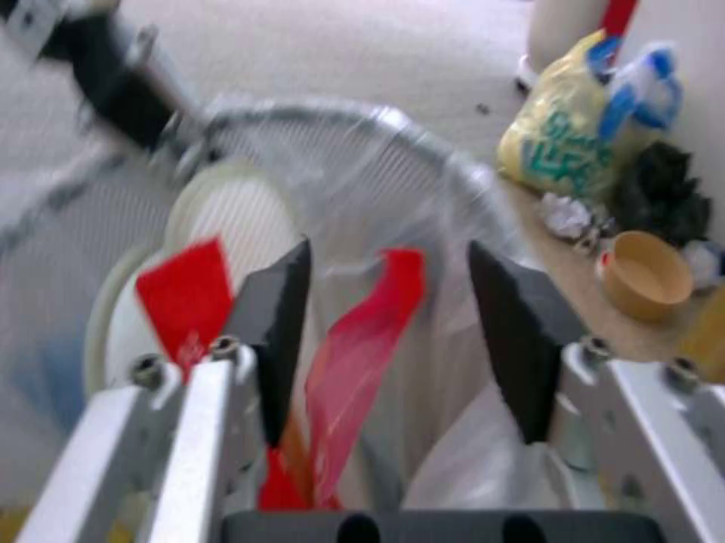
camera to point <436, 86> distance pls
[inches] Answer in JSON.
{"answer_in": 57.4}
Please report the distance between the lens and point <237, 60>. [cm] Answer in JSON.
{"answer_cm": 134.5}
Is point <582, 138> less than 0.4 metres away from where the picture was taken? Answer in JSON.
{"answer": false}
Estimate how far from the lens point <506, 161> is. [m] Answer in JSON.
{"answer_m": 1.016}
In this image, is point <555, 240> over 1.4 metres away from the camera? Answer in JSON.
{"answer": false}
